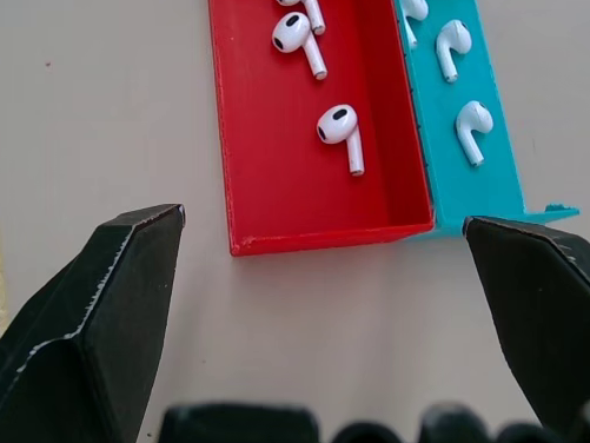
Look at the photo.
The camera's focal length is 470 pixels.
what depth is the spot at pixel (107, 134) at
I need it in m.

0.181 metres

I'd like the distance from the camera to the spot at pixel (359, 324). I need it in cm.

19.3 centimetres

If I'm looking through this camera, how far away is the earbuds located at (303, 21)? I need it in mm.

200 millimetres

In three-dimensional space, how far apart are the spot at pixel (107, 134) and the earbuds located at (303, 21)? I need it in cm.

9.6 centimetres

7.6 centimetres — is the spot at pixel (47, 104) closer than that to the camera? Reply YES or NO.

NO

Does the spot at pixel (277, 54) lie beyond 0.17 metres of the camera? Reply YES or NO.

YES

